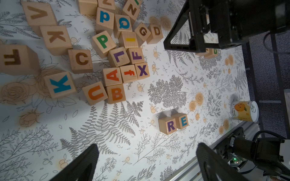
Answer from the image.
Query: If I'm looking through this camera, how far away is the spot at pixel (x=39, y=133)? (Unit: m)
Result: about 0.153 m
Query: Estimate the real-world distance between the can at (x=245, y=112) and the spot at pixel (x=134, y=136). (Unit: m)
Result: about 0.432 m
Query: I'm trying to tell which is farther from the camera, the spot at pixel (x=236, y=120) or the can at (x=245, y=112).
Result: the spot at pixel (x=236, y=120)
Query: What distance is there between the spot at pixel (x=75, y=11) and the spot at pixel (x=79, y=21)? (Unit: m)
Result: about 0.017 m
Query: Is the gap between the camera and the spot at pixel (x=79, y=21) smaller than 0.1 m? True or false?
Result: false
Query: How far from the spot at pixel (x=114, y=44) is the spot at pixel (x=236, y=120)? (Unit: m)
Result: about 0.564 m
